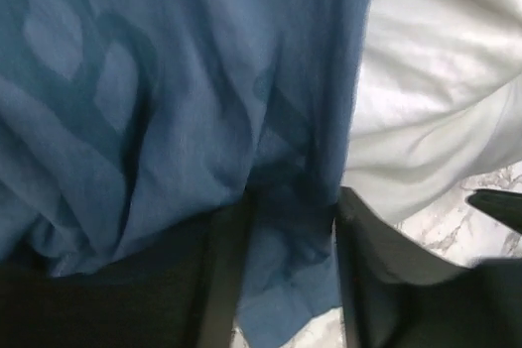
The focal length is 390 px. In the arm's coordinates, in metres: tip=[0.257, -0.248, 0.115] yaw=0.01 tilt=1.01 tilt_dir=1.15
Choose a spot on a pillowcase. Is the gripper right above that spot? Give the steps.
Pillowcase: pixel (138, 53)
Going straight down, the gripper lands at: (291, 195)
Offset right in the picture ≈ -0.060 m
Offset up in the picture ≈ 0.042 m
Picture right, in the arm's axes = (cos(yaw), sin(yaw)) = (cos(0.01), sin(0.01)) = (1.000, 0.010)
Picture up, in the arm's axes = (-sin(yaw), cos(yaw)) = (-0.010, 1.000)
Move = offset right · picture right + offset up · picture up = -0.060 · (1.000, 0.010) + 0.042 · (-0.010, 1.000) = (-0.060, 0.041) m
Goal = tip + move = (0.257, -0.248) + (-0.060, 0.041) = (0.197, -0.207) m
Length of the move = √((-0.060)² + 0.041²) = 0.073 m
Lined up (within 0.02 m)? 0.073 ≥ 0.02, so no
